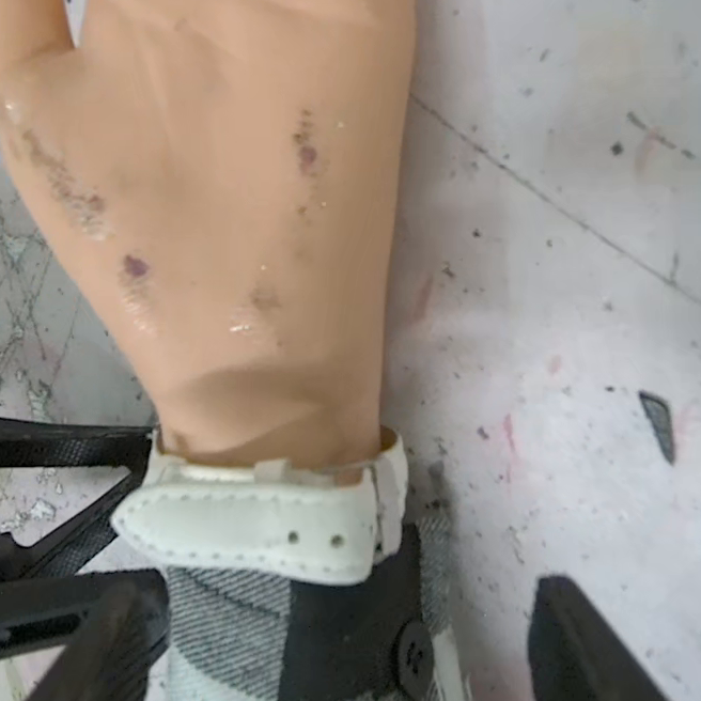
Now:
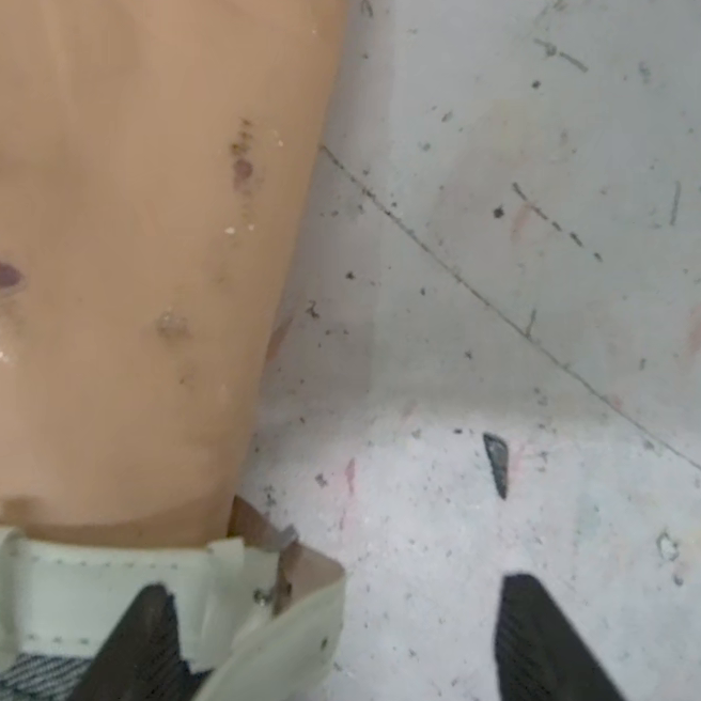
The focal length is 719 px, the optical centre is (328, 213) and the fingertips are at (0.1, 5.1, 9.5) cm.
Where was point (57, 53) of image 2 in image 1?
[157, 89]
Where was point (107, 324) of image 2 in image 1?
[214, 299]
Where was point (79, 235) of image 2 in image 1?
[185, 230]
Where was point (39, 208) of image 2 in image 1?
[154, 213]
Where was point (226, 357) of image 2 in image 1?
[314, 321]
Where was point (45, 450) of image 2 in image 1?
[188, 399]
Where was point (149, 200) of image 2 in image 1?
[233, 196]
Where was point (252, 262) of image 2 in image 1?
[327, 236]
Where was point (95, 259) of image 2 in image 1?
[197, 250]
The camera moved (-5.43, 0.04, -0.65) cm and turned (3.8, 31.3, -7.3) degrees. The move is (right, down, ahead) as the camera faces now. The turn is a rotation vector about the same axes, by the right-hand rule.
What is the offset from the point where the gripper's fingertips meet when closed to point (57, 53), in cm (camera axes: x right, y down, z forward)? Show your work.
Match in image 1: (157, 89)
Lens distortion: small
Without the rotation = (157, 89) rotated by (-3.8, -31.3, 7.3) degrees = (-351, 45)
Disparity in x = -351 - 57 = -408 px
Pixels from centre = -351 - 328 = -679 px
Depth = (focal length * move right - pixels from centre * move ahead) / disparity = (719 * (-5.43) - (-679) * (-0.65)) / (-408) = (-3904.17 - 441.35) / (-408) = -4345.52 / (-408) = 10.7 cm
Right of the camera: about -4.0 cm
Down from the camera: about -2.2 cm
Offset = (right, down, depth) - fingertips = (-4.0, -2.2, 10.7) - (0.1, 5.1, 9.5) = (-4.1, -7.3, 1.2) cm
Between the fingers? no
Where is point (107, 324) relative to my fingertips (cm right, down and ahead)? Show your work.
Match in image 1: (214, 299)
Lens distortion: small
Without the rotation = (214, 299) rotated by (-3.8, -31.3, 7.3) degrees = (-305, 332)
Disparity in x = -305 - 107 = -412 px
Pixels from centre = -305 - 328 = -633 px
Depth = (focal length * move right - pixels from centre * move ahead) / disparity = (719 * (-5.43) - (-633) * (-0.65)) / (-412) = (-3904.17 - 411.45) / (-412) = -4315.62 / (-412) = 10.5 cm
Right of the camera = (x - centre x) * depth / focal length = (107 - 328) * 10.5 / 719 = -3.2 cm
Down from the camera = (y - centre y) * depth / focal length = (324 - 213) * 10.5 / 719 = 1.6 cm
Offset = (right, down, depth) - fingertips = (-3.2, 1.6, 10.5) - (0.1, 5.1, 9.5) = (-3.3, -3.5, 1.0) cm
Between the fingers? no
